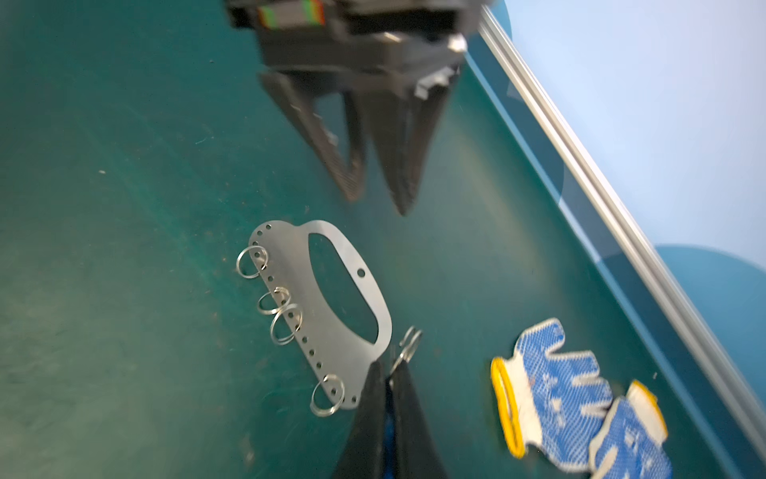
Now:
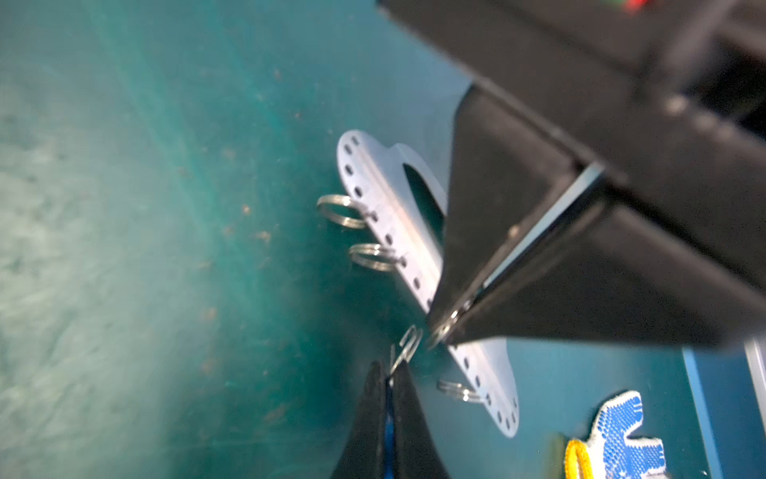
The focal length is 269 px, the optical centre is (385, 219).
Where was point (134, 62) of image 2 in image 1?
[153, 203]
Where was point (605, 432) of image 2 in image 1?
[525, 351]
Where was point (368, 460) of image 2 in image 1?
on the gripper
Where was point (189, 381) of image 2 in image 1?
[210, 351]
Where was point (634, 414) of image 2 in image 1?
[555, 337]
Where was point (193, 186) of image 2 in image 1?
[193, 254]
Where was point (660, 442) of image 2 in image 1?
[590, 354]
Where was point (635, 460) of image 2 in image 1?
[560, 368]
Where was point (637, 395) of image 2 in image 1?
[555, 321]
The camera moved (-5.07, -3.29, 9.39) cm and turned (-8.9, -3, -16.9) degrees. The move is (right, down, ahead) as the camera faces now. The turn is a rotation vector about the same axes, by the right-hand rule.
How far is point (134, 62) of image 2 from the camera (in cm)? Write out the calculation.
In image 1: (153, 203)
Lens distortion: small, but non-square pixels can throw off triangulation
Depth by eye: about 9.3 cm
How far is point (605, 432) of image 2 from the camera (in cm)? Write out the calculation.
In image 1: (525, 351)
Lens distortion: small, but non-square pixels can throw off triangulation
Depth by eye: about 22.3 cm
